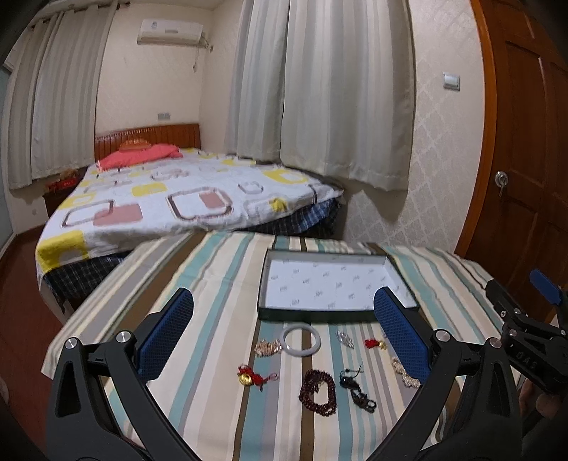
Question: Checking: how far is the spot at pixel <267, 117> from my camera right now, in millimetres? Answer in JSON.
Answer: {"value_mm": 1381}

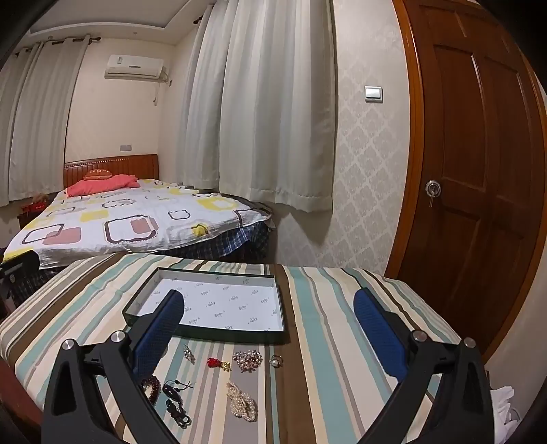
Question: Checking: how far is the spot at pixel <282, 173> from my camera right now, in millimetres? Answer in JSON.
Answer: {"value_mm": 1106}

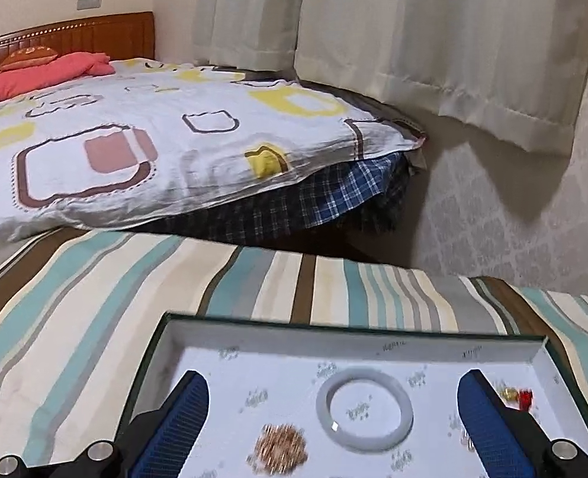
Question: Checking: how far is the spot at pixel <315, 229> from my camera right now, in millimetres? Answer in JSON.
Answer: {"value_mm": 807}

